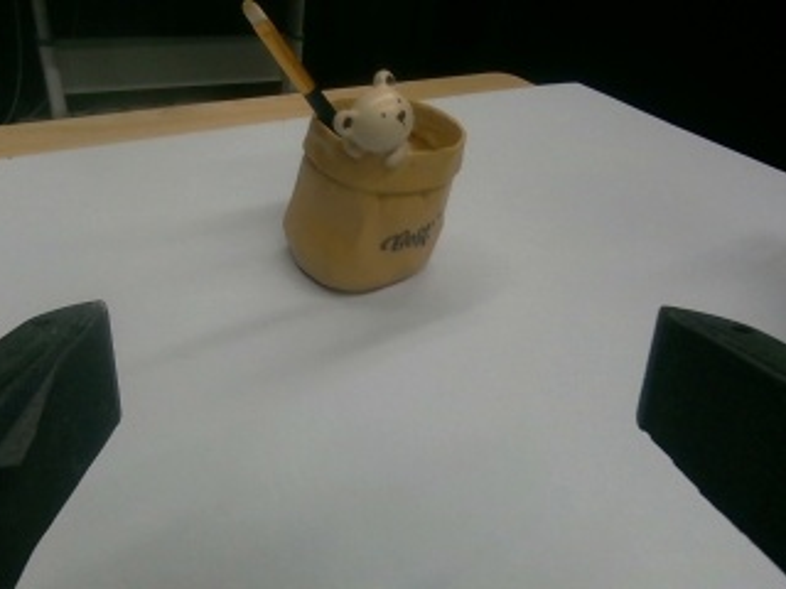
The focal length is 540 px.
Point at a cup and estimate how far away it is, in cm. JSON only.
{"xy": [364, 204], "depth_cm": 24.1}
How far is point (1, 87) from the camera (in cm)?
153.3
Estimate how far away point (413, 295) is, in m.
0.282
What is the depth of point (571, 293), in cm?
30.2
